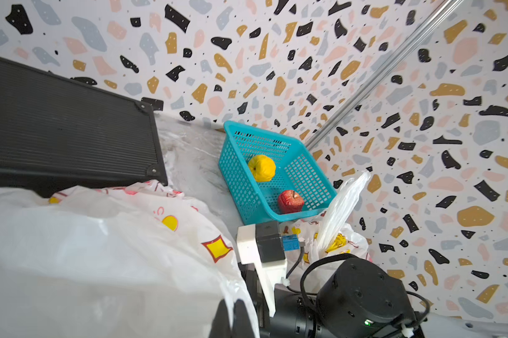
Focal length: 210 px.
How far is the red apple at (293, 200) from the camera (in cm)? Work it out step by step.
Actual size ~ 6.8 cm
Edge pixels: (277, 203), (303, 199)
Apparent size = sqrt((303 - 277)**2 + (203 - 199)**2) = 26 px
Distance from the camera = focal length * actual size / apparent size = 210 * 6.8 / 26 = 54.9 cm
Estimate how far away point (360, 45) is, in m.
0.61
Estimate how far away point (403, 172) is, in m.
0.68
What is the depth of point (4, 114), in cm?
26.2
